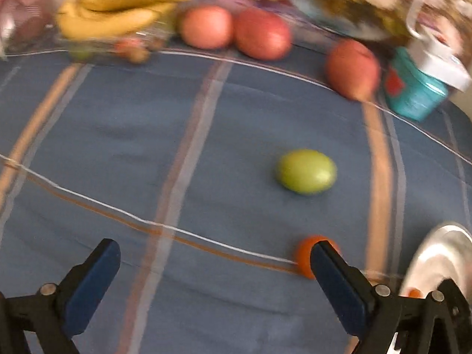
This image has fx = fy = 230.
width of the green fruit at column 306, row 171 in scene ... 4.0 centimeters
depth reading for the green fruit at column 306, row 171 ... 18.0 centimeters
